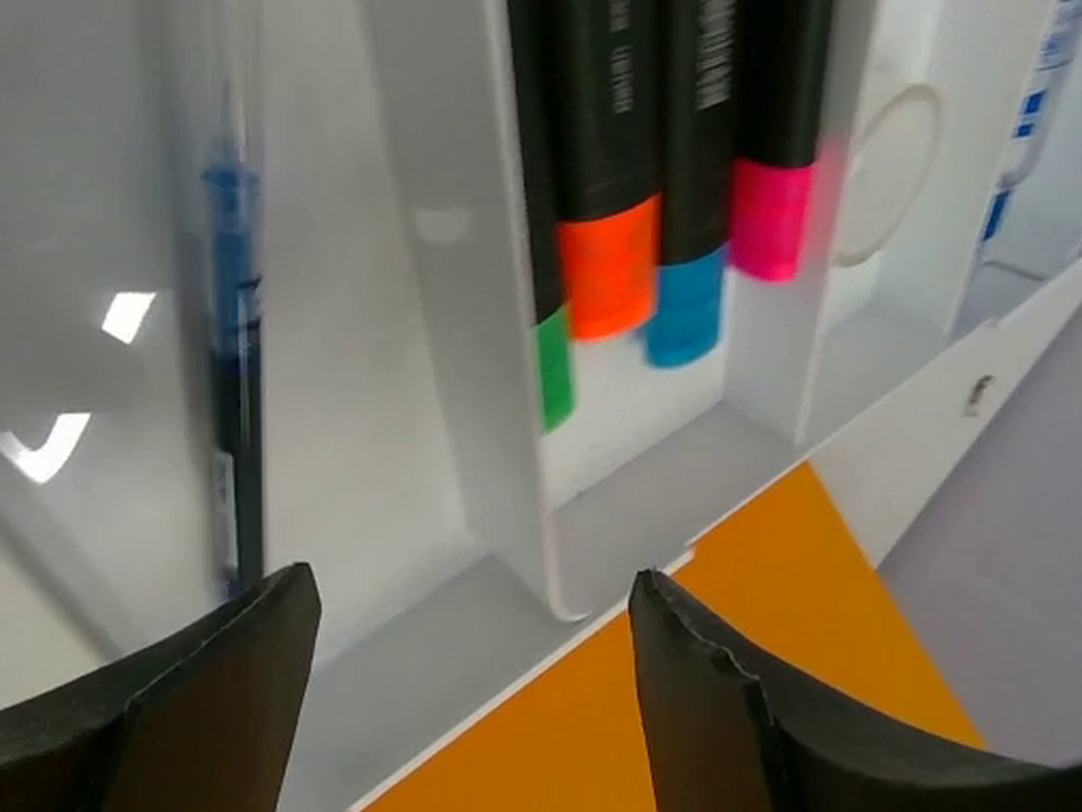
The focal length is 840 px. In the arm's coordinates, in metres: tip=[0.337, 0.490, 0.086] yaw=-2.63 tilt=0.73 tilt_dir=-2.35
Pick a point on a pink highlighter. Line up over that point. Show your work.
Pink highlighter: at (778, 13)
Where the gripper would land: (309, 436)
Gap right in the image ≈ 0.107 m
Gap up in the image ≈ 0.074 m
Image right, in the arm's axes = (cos(yaw), sin(yaw)) = (cos(-2.63), sin(-2.63)) = (-0.872, -0.490)
Image up, in the arm's axes = (-sin(yaw), cos(yaw)) = (0.490, -0.872)
Move = gap right · image right + gap up · image up = 0.107 · (-0.872, -0.490) + 0.074 · (0.490, -0.872) = (-0.057, -0.117) m
Target = tip + move = (0.337, 0.490) + (-0.057, -0.117) = (0.280, 0.373) m
Length of the move = √((-0.057)² + (-0.117)²) = 0.130 m
Lined up before the move (within 0.02 m)? 0.130 ≥ 0.02, so no
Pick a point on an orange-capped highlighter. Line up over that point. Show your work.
Orange-capped highlighter: at (603, 18)
Where the gripper would land: (309, 436)
Gap right in the image ≈ 0.061 m
Gap up in the image ≈ 0.078 m
Image right, in the arm's axes = (cos(yaw), sin(yaw)) = (cos(-2.63), sin(-2.63)) = (-0.872, -0.490)
Image up, in the arm's axes = (-sin(yaw), cos(yaw)) = (0.490, -0.872)
Move = gap right · image right + gap up · image up = 0.061 · (-0.872, -0.490) + 0.078 · (0.490, -0.872) = (-0.015, -0.098) m
Target = tip + move = (0.337, 0.490) + (-0.015, -0.098) = (0.322, 0.392) m
Length of the move = √((-0.015)² + (-0.098)²) = 0.099 m
Lined up before the move (within 0.02 m)? 0.099 ≥ 0.02, so no
